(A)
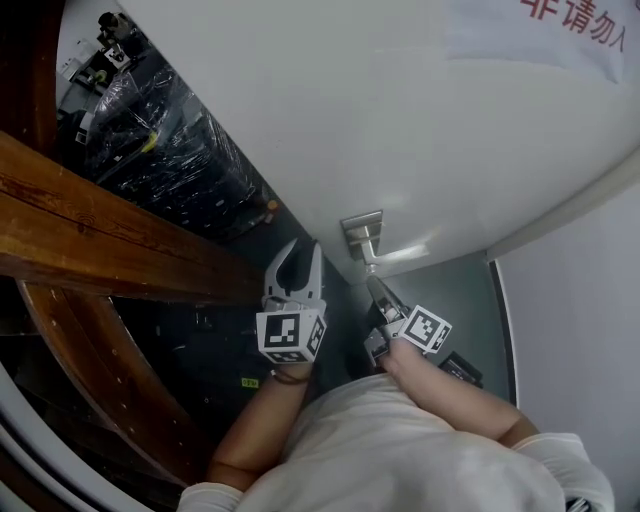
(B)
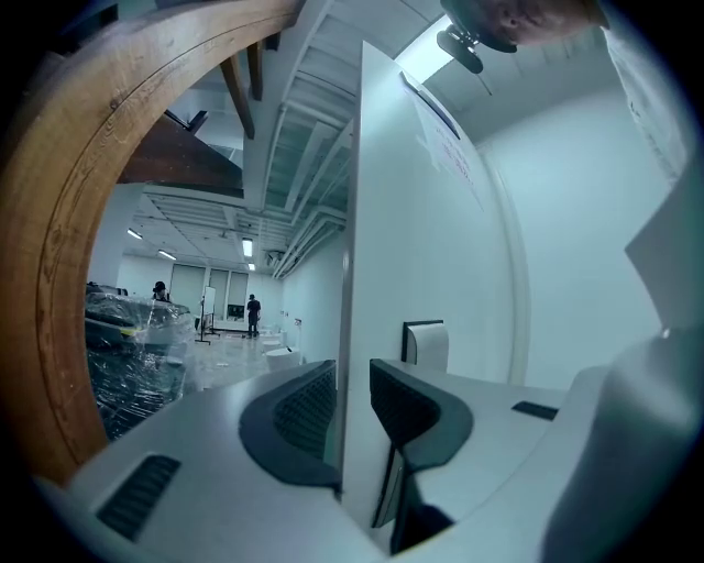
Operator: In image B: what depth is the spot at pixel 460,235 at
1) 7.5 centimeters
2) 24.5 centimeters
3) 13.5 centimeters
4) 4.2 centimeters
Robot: 2) 24.5 centimeters
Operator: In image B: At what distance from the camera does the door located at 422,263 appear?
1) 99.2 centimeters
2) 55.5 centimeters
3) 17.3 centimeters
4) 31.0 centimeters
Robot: 3) 17.3 centimeters
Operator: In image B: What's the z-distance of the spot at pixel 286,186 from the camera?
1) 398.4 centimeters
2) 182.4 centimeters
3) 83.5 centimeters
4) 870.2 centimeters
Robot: 2) 182.4 centimeters
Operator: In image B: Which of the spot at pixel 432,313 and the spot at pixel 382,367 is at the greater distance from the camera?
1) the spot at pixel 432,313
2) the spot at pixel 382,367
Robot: 1) the spot at pixel 432,313
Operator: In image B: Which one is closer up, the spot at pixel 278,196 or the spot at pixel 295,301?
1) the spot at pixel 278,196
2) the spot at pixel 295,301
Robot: 1) the spot at pixel 278,196
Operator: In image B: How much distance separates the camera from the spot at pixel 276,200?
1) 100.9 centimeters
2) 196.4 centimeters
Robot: 2) 196.4 centimeters
